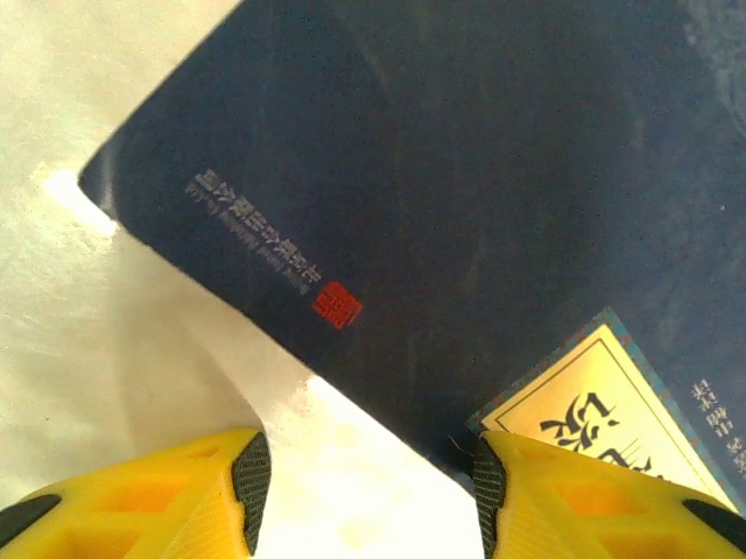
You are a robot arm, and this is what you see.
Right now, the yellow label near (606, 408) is 0.057 m from the gripper tips.
